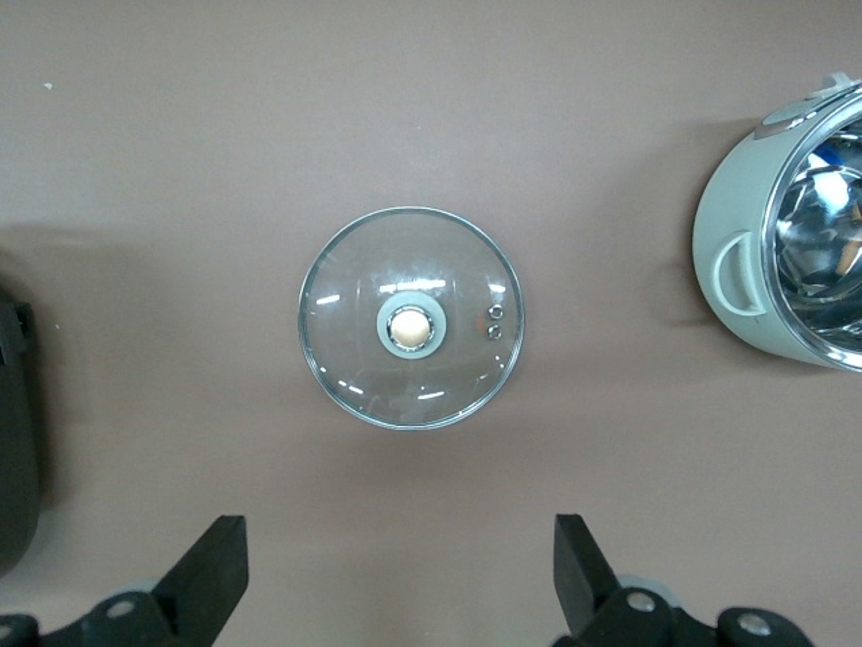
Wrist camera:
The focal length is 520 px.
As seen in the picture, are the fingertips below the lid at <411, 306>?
yes
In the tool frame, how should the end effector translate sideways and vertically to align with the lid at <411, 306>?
15 mm to the left; 53 mm up
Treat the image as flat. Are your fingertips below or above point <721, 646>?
above
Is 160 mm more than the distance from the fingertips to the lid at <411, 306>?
no
